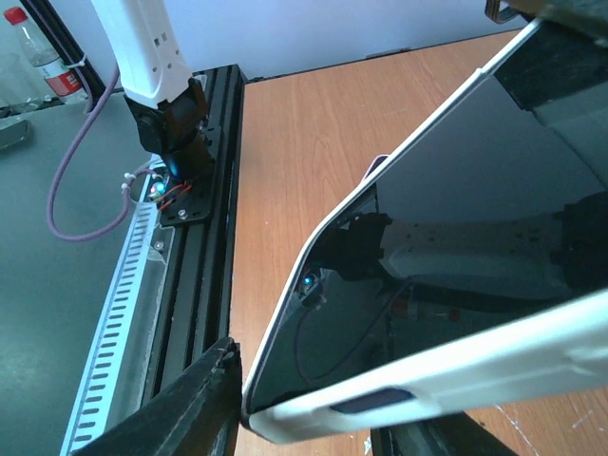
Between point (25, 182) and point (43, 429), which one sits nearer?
point (43, 429)

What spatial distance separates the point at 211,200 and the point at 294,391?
44.1 cm

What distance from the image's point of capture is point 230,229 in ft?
1.579

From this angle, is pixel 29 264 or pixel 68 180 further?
pixel 68 180

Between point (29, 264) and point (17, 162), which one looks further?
point (17, 162)

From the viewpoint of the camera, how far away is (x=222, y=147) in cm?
57.6

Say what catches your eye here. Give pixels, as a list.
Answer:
- dark screen [446, 285]

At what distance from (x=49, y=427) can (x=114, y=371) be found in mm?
73

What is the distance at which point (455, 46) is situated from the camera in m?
0.642

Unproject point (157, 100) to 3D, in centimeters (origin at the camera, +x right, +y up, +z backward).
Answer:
(-16.0, 13.8, -40.4)

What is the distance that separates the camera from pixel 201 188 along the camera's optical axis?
1.685 feet

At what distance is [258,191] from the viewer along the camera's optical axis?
20.00 inches

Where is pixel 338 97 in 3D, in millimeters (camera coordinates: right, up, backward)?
(57, 212, -610)

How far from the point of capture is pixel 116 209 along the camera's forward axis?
0.536 metres

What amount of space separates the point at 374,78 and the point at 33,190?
1.952 feet

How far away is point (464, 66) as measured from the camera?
0.601 metres

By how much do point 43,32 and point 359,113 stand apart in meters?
0.592

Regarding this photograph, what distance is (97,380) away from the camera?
1.245 feet
